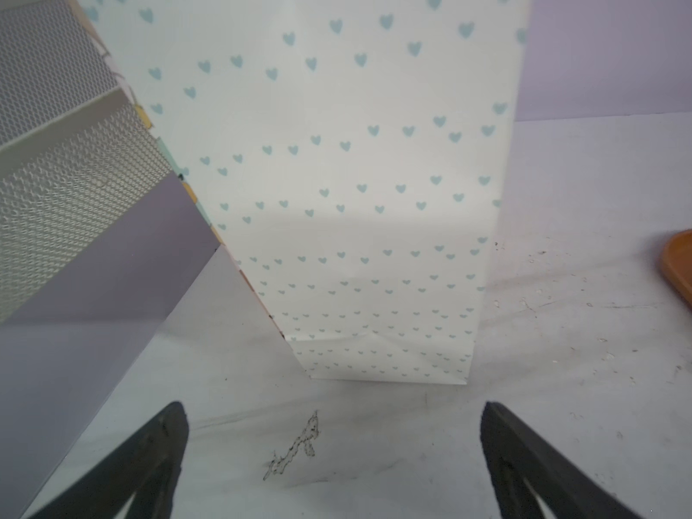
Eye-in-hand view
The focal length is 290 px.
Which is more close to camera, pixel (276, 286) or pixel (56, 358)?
pixel (276, 286)
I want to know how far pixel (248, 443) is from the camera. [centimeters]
20.1
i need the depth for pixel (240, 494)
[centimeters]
18.2
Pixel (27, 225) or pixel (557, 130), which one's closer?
pixel (27, 225)
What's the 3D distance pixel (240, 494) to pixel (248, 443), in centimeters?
2.6
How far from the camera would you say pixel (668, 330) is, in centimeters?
19.7
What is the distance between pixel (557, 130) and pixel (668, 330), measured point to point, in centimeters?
25.7
